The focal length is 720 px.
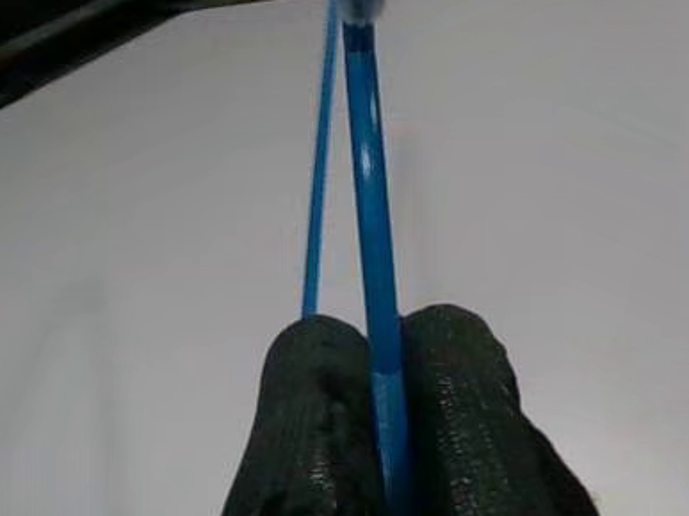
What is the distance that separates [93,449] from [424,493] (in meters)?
0.20

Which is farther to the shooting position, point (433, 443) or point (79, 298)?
point (79, 298)

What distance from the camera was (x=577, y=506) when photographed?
6.3 centimetres

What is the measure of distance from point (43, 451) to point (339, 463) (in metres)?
0.22

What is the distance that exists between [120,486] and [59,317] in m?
0.12

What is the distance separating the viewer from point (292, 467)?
0.208 ft

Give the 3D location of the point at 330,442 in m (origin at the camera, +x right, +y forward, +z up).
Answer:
(-0.001, 0.066, -0.017)

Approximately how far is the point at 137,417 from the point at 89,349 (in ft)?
0.19

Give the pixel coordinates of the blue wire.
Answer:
[365, 180]

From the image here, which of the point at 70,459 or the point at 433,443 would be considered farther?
the point at 70,459

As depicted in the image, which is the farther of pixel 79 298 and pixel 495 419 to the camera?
pixel 79 298

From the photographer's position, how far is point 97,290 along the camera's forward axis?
332 mm

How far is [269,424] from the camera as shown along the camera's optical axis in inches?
2.79

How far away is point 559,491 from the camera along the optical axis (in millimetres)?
64

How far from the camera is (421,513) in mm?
68

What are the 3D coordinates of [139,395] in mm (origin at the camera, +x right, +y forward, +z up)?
(-74, 258, -50)

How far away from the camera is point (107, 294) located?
32.8 centimetres

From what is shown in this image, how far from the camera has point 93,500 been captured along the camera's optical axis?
21.9cm
